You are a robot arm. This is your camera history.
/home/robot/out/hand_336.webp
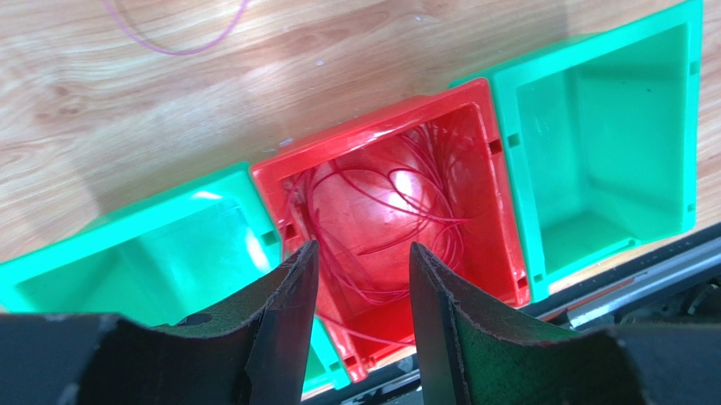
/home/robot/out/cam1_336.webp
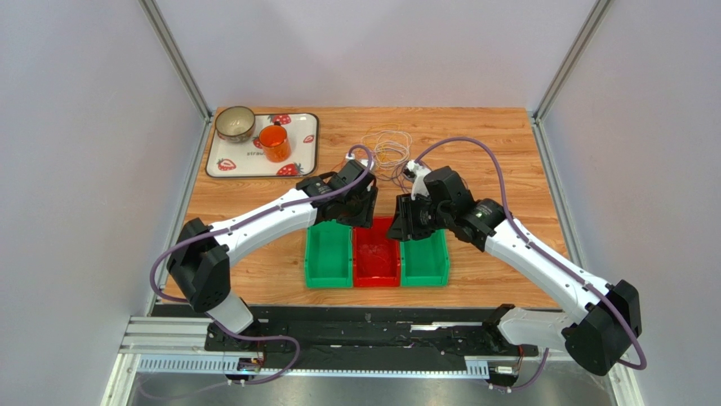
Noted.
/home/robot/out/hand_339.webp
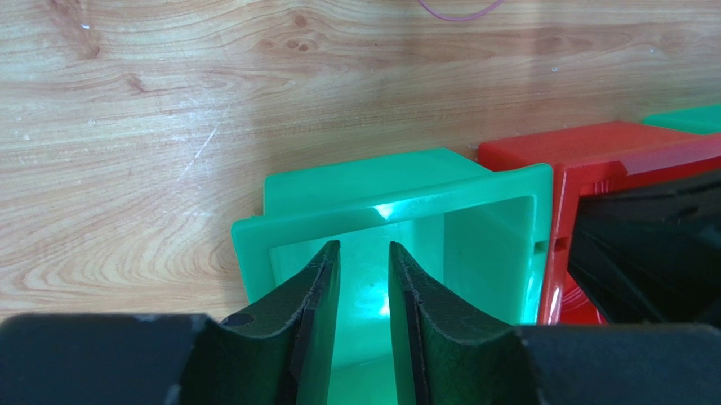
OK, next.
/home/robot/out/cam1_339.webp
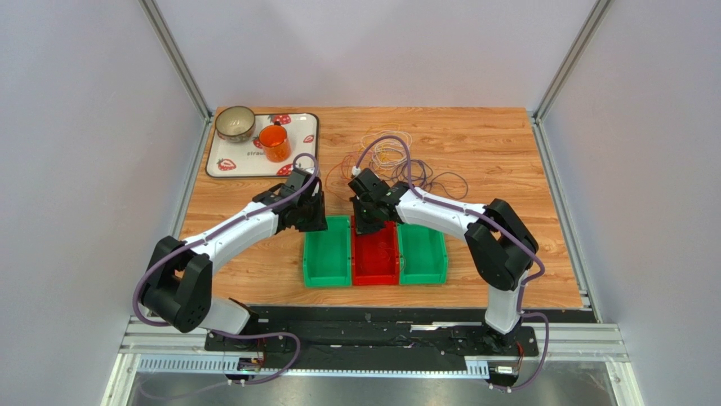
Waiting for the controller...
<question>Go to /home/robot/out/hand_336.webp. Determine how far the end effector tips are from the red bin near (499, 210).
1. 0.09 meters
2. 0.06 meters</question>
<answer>1.</answer>
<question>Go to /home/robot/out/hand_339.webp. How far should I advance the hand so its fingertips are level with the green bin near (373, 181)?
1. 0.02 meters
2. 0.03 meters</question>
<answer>2.</answer>
